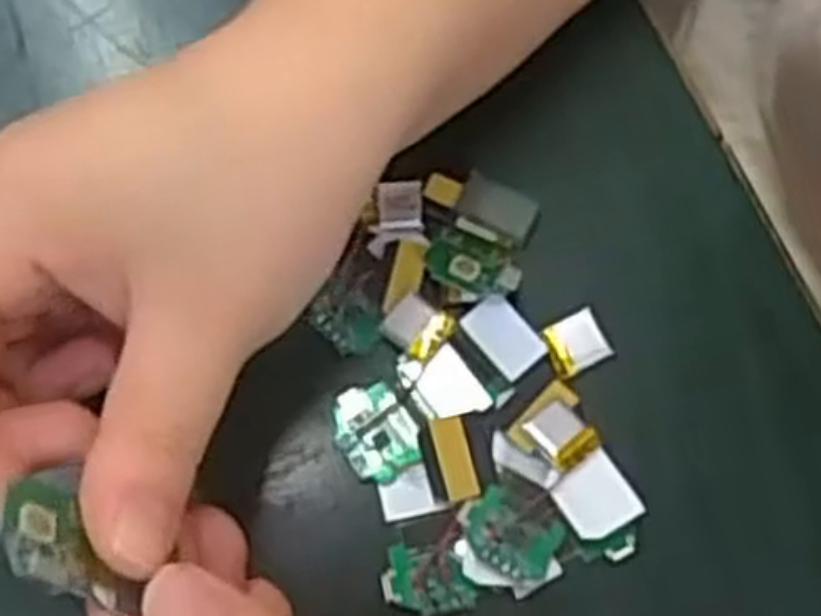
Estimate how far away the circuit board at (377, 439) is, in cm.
32.1
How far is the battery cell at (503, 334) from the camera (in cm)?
32.9
